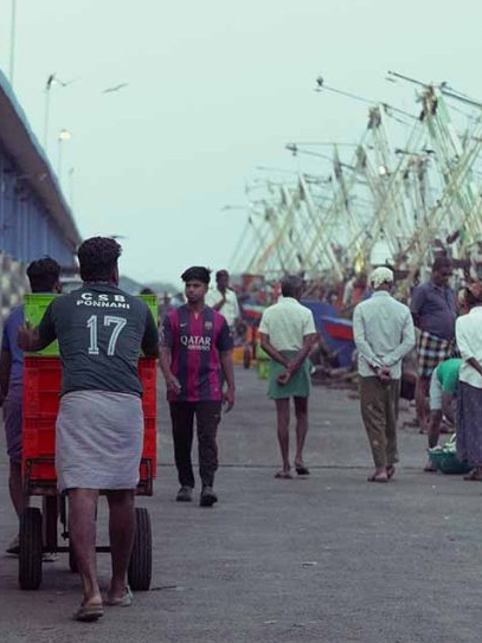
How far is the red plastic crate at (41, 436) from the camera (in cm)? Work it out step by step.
Endpoints: (38, 418), (38, 458)
Real span ≈ 20.4 cm
Span in pixels = 458 − 418 = 40 px
Focal length ≈ 1890 px
Distance from the camera = focal length × real span ÷ span in pixels = 1890 × 20.4 ÷ 40 = 963.9 cm
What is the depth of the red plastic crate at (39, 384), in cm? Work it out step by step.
Endpoints: (45, 356), (41, 417)
Real span ≈ 32.0 cm
Span in pixels = √((45 − 41)² + (417 − 356)²) = 61 px
Distance from the camera = focal length × real span ÷ span in pixels = 1890 × 32.0 ÷ 61 = 991.5 cm
